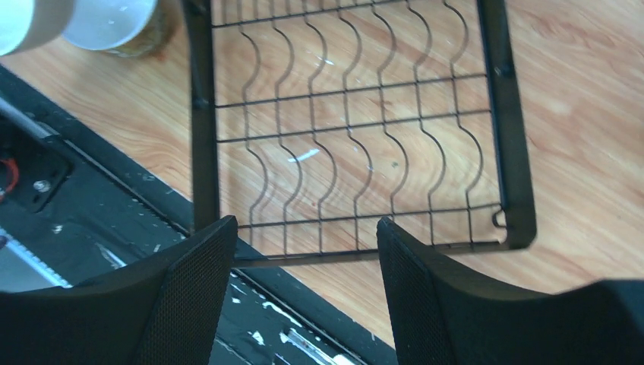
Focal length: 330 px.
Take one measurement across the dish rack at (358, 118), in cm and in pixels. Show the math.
Physical span ≈ 29.0 cm
Edges: (191, 134), (522, 119)
Apparent span = sqrt((522 - 191)^2 + (134 - 119)^2) = 331 px
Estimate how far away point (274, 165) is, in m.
0.352
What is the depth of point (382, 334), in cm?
32.4
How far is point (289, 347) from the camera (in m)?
0.332
